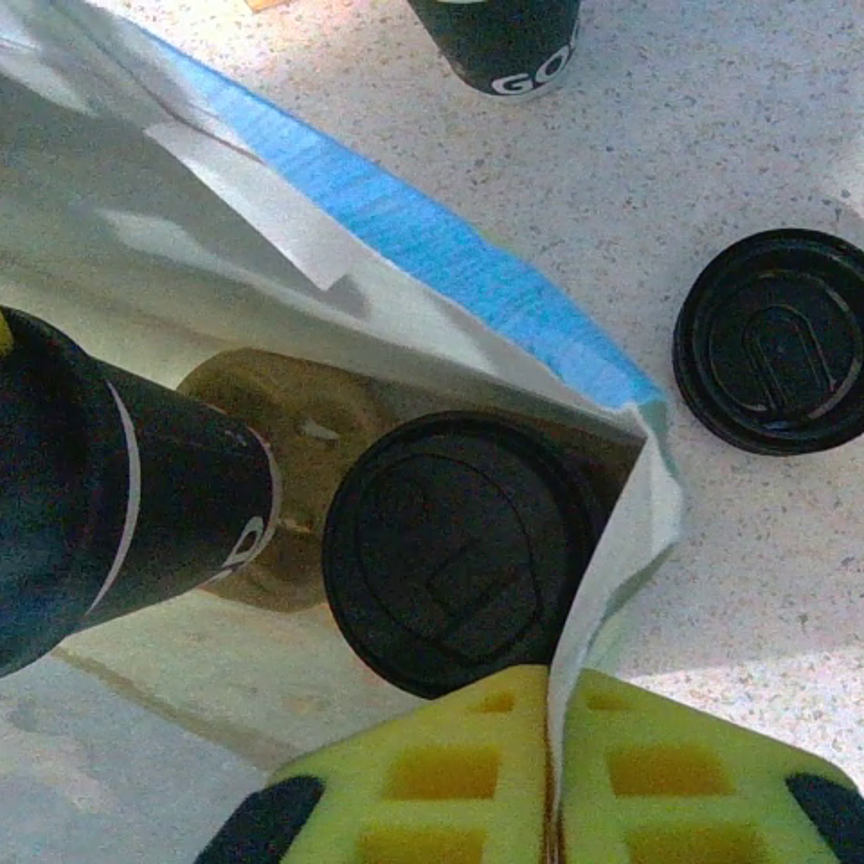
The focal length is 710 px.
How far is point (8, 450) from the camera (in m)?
0.136
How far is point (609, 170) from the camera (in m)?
0.333
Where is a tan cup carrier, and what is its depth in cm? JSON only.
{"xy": [301, 422], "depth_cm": 29.5}
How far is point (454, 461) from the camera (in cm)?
20.9
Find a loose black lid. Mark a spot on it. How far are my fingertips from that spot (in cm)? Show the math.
Where the fingertips would meet: at (549, 701), depth ≈ 9.3 cm
Loose black lid: at (792, 341), depth ≈ 29.4 cm
Ahead = object depth - fingertip depth = 29.4 - 9.3 = 20.1 cm
Right of the fingertips ≈ 10.5 cm
Down from the fingertips ≈ -7.6 cm
Total distance = √(ahead² + right² + down²) = √(20.1² + 10.5² + (-7.6)²) = 23.9 cm
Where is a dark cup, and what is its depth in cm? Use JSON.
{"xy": [501, 38], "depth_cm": 27.8}
